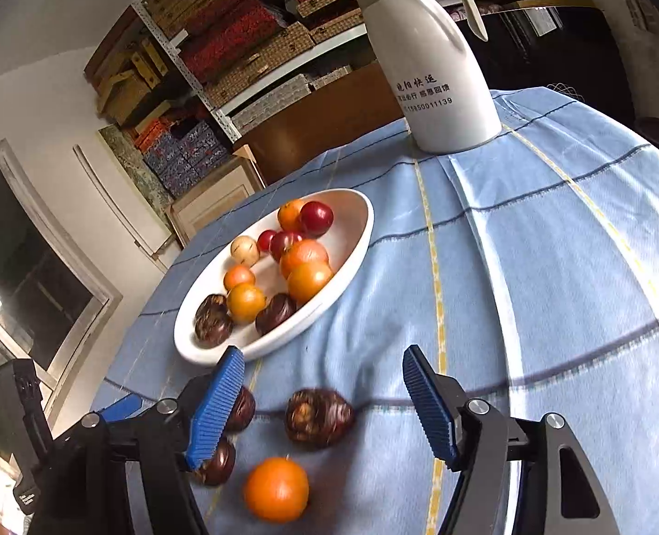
By my estimate, the point at (345, 334) is 0.211 m from the camera.
Relative to the camera, the point at (114, 361) sits at a depth of 0.426 m.
A string stretched from the point at (345, 334) to the point at (247, 135) would measure 1.230 m.
